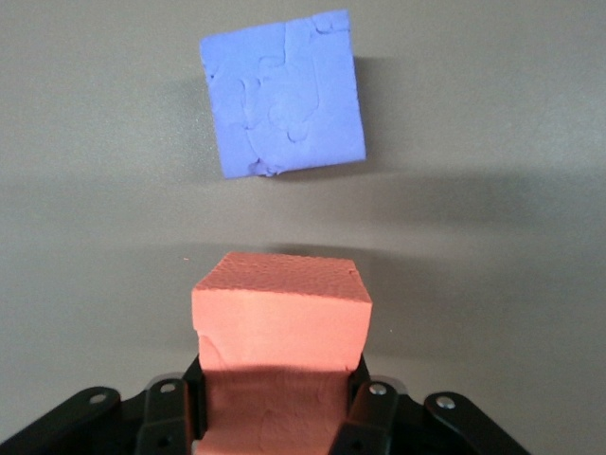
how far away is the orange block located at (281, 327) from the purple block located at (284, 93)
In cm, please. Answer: Approx. 9.2 cm
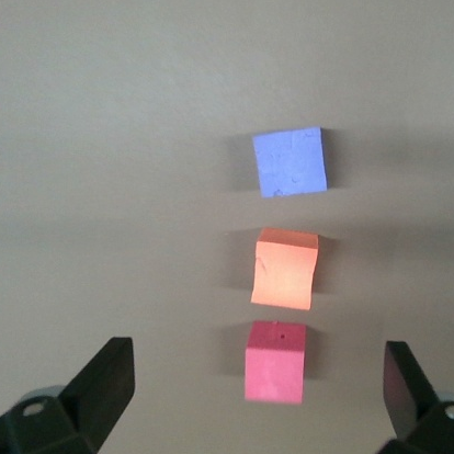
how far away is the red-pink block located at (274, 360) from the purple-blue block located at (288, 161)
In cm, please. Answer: Approx. 20.2 cm
